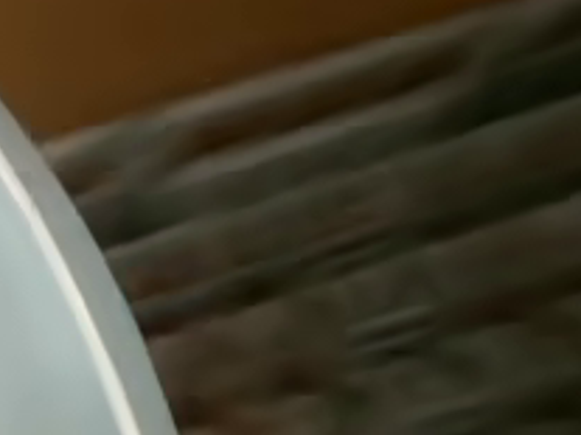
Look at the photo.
What's the depth to pixel x=394, y=94? Reply in plain English.
Depth: 0.472 m.
Report the point-to-point distance between pixel x=394, y=94 and pixel x=189, y=326. Reply in plain English.
About 0.156 m, straight-line.
How far are pixel x=509, y=15 and pixel x=397, y=74 from each other? Reply in plain English.
It comes to 0.065 m.
Using depth, how far is pixel x=293, y=158 from pixel x=559, y=133? Reply in plain English.
Approximately 0.134 m.
Camera distance of pixel x=509, y=15? Reply in plain English.
It's about 0.481 m away.
Find the depth of pixel x=189, y=326. Reply in plain English.
I'd estimate 0.430 m.
does pixel x=380, y=164 sit further than 0.3 m away from the lens
Yes or no?
yes
what is distance of pixel x=397, y=74 to the camera
Reply in plain English.
The camera is 0.469 m from pixel x=397, y=74.
